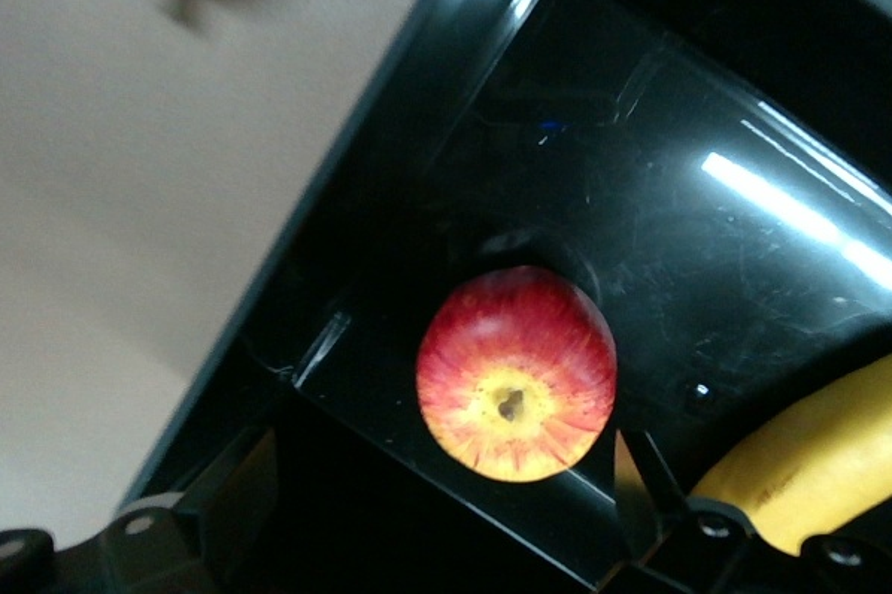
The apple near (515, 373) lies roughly 33 mm from the fingertips.
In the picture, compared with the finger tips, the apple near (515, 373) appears higher.
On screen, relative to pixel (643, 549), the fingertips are higher.
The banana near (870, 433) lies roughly 152 mm from the fingertips.
